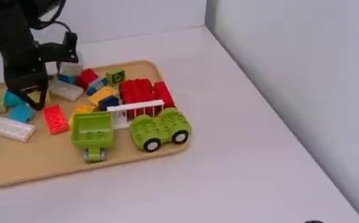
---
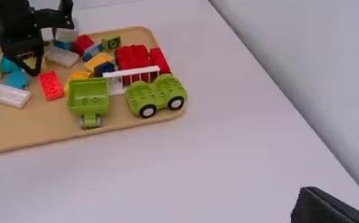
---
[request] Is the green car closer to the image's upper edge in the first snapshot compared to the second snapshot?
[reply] no
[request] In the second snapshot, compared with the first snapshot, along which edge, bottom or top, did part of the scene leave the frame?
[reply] top
